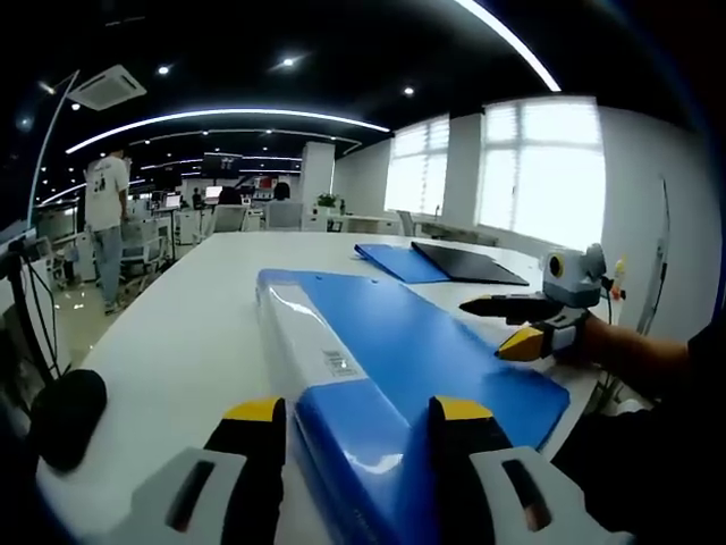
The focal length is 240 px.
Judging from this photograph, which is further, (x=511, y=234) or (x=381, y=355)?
(x=511, y=234)

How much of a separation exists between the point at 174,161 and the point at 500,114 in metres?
7.525

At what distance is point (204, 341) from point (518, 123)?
11.005 ft

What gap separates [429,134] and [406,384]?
4457 mm

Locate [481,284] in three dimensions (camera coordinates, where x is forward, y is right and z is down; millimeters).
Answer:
(529, 294, -10)

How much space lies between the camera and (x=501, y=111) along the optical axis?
6.696 feet

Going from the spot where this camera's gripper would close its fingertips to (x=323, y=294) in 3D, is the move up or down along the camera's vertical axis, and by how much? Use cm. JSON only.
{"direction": "up", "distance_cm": 4.4}

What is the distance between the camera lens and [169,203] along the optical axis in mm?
2481

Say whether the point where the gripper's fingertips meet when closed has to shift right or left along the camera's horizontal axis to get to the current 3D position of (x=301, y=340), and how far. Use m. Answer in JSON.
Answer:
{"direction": "left", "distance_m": 0.039}

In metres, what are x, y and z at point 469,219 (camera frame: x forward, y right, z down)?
(2.950, 1.489, -0.943)

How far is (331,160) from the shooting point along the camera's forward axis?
5927 millimetres

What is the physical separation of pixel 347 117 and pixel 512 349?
15.614ft

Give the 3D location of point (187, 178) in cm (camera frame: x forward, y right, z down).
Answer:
(507.8, -499.1, -317.9)

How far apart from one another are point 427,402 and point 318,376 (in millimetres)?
64

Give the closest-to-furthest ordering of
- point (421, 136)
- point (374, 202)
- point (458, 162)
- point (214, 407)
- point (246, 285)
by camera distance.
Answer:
point (214, 407), point (246, 285), point (458, 162), point (421, 136), point (374, 202)

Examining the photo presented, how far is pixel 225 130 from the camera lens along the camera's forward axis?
3927 mm

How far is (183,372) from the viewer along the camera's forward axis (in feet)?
0.511

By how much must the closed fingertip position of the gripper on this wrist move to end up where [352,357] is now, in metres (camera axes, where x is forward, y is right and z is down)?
(0.032, -0.003, -0.005)

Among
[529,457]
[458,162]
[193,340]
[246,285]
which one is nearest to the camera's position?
[529,457]

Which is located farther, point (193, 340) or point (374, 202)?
point (374, 202)

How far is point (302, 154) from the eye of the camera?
5925 millimetres

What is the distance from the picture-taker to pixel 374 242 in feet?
3.199

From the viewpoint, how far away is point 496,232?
257.0 cm

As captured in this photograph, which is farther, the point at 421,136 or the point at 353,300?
the point at 421,136

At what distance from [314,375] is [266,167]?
7.211 metres

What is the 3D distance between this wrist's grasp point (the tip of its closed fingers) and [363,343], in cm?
5.6

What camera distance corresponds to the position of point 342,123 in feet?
14.400
